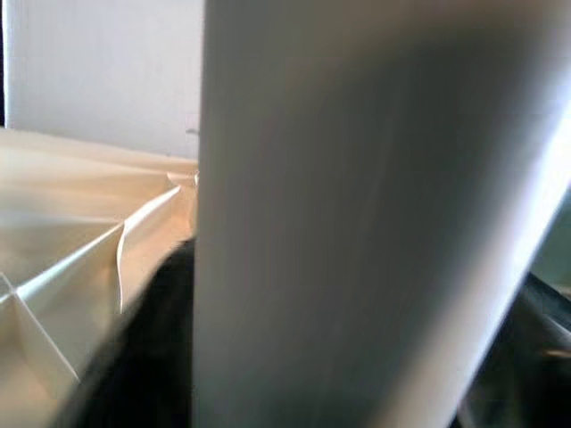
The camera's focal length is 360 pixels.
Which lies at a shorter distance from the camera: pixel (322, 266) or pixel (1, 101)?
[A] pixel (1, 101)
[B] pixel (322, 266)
B
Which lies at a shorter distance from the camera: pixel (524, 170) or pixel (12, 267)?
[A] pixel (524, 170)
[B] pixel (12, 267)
A
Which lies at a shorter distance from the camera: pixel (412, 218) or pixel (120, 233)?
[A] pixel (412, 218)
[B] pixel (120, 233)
A
